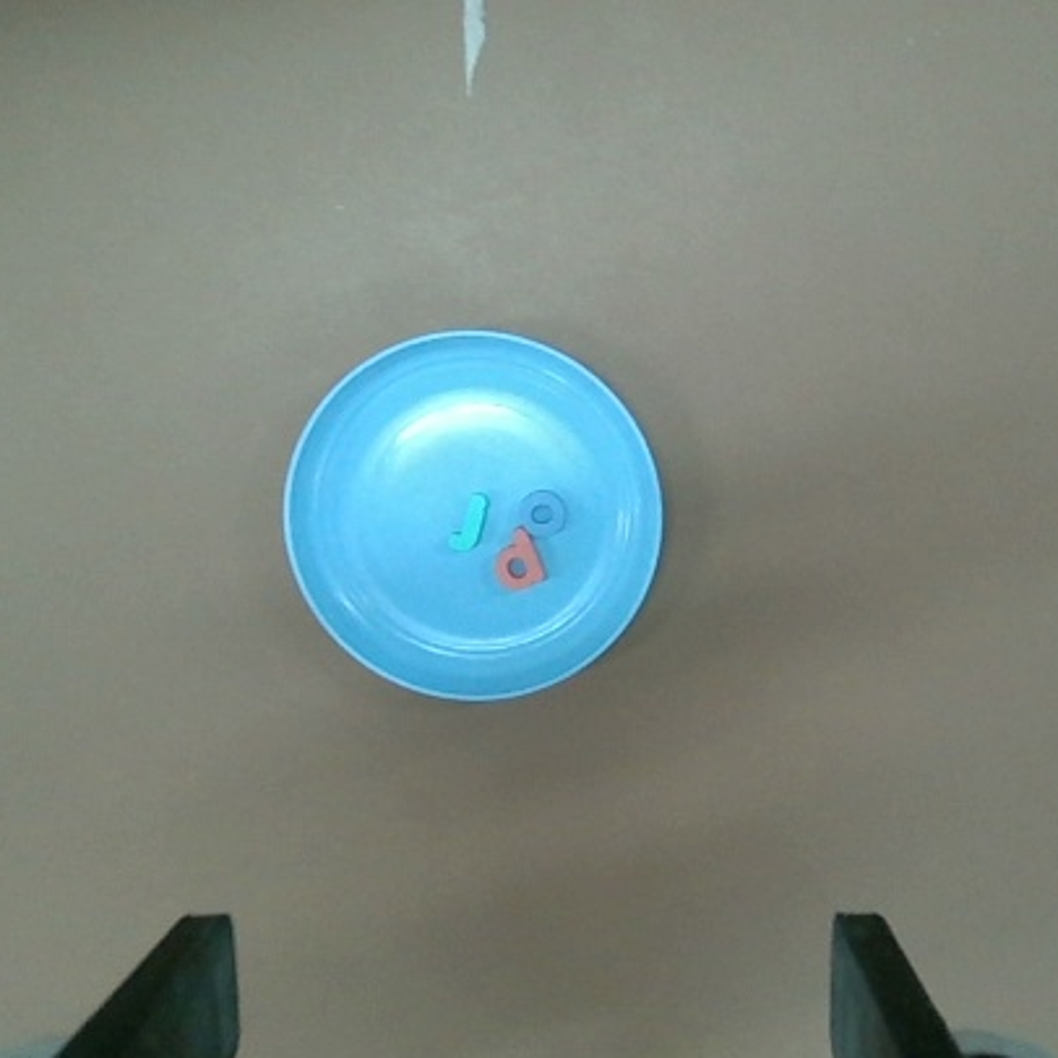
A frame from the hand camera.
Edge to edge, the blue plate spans 19.8 centimeters.
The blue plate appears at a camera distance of 54.6 centimeters.
